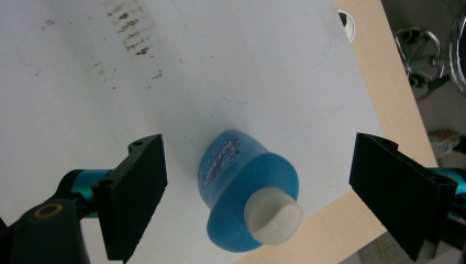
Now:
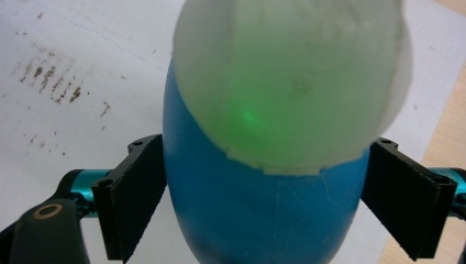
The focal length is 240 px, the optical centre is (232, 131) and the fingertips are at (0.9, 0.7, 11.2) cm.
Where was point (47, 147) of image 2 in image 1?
[104, 77]
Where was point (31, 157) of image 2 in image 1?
[89, 76]
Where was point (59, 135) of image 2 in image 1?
[117, 73]
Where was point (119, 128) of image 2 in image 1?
[160, 94]
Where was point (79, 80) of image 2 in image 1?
[150, 43]
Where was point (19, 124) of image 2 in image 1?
[91, 46]
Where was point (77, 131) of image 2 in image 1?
[131, 78]
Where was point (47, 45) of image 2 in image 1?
[140, 1]
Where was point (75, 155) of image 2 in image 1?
[121, 93]
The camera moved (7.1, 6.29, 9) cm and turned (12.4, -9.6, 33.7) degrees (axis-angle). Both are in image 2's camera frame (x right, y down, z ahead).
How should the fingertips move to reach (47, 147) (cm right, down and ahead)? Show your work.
Match in image 1: (104, 77)
Lens distortion: small
With the camera's turn undone = (104, 77) rotated by (-12.4, 9.6, -33.7) degrees = (156, 192)
Parallax in x = 156 - 47 = 109 px
Pixels from centre = 156 - 232 = -76 px
Depth = (focal length * move right - pixels from centre * move ahead) / parallax = (240 * 7.1 - (-76) * 9) / 109 = (1704 - (-684)) / 109 = 2388 / 109 = 21.9 cm
Right of the camera ≈ -17.1 cm
Down from the camera ≈ 1.5 cm
Offset = (right, down, depth) - fingertips = (-17.1, 1.5, 21.9) - (0.9, 0.7, 11.2) = (-18.0, 0.8, 10.7) cm
Between the fingers? no
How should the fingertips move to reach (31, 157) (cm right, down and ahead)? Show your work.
Match in image 1: (89, 76)
Lens distortion: small
With the camera's turn undone = (89, 76) rotated by (-12.4, 9.6, -33.7) degrees = (145, 199)
Parallax in x = 145 - 31 = 114 px
Pixels from centre = 145 - 232 = -87 px
Depth = (focal length * move right - pixels from centre * move ahead) / parallax = (240 * 7.1 - (-87) * 9) / 114 = (1704 - (-783)) / 114 = 2487 / 114 = 21.8 cm
Right of the camera ≈ -18.5 cm
Down from the camera ≈ 2.4 cm
Offset = (right, down, depth) - fingertips = (-18.5, 2.4, 21.8) - (0.9, 0.7, 11.2) = (-19.4, 1.7, 10.6) cm
Between the fingers? no
